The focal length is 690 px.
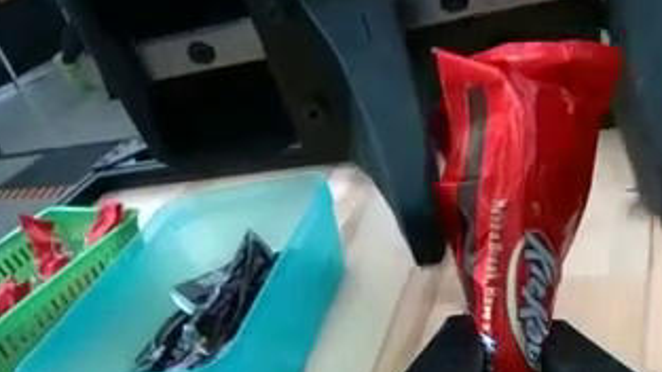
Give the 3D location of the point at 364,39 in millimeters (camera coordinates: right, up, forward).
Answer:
(7, 26, 125)

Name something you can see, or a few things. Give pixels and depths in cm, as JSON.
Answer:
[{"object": "red KitKat bar", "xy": [502, 301], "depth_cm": 8.8}]

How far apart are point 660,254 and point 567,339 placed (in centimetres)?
32.0

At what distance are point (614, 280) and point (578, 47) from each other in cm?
30.2

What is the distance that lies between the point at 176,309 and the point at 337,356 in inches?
5.35

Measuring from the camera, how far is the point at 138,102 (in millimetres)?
171

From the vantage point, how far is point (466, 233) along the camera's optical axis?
0.10 meters

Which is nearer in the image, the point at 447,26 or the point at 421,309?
the point at 447,26

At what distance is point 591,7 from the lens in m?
0.15

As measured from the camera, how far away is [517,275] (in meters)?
0.09

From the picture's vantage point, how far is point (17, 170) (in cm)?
398.2

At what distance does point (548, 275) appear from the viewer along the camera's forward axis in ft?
0.30

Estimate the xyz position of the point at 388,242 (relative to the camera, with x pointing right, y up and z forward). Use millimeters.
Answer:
(42, -40, 484)

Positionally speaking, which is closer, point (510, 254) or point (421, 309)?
point (510, 254)

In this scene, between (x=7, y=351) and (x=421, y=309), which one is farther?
(x=7, y=351)

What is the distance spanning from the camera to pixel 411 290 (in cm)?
42.4

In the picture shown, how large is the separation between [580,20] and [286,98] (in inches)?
2.74

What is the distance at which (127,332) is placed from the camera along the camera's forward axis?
0.44 metres
